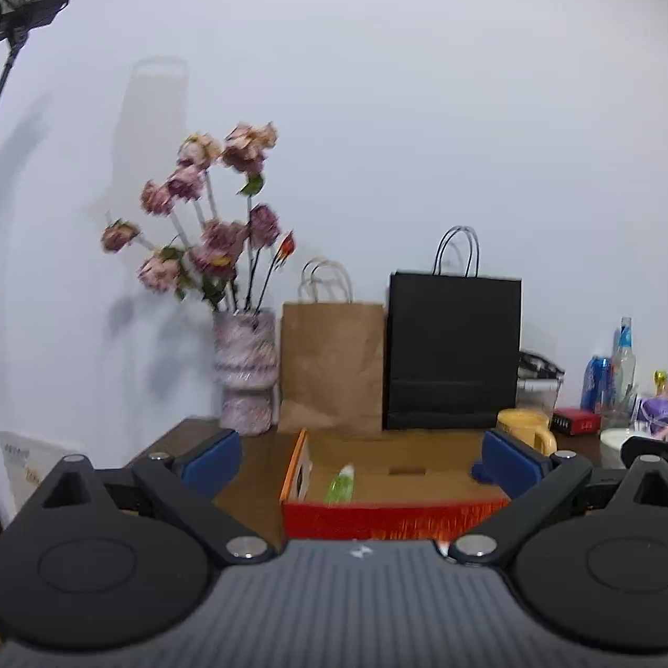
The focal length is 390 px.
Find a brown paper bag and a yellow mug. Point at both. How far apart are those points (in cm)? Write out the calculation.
Brown paper bag: at (331, 369), depth ≈ 76.6 cm
Yellow mug: at (525, 427), depth ≈ 61.1 cm
Gap across the image ≈ 34.9 cm
Depth gap = 76.6 - 61.1 = 15.5 cm
Straight-line distance = sqrt(gap across the image^2 + depth gap^2) = sqrt(34.9^2 + 15.5^2) = 38.2 cm
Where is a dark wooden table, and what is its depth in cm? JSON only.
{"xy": [260, 474], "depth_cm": 56.0}
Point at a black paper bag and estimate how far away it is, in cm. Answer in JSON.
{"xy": [453, 354], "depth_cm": 72.6}
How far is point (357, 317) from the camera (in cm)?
76.9
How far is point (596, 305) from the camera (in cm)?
84.0
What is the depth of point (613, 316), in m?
0.84
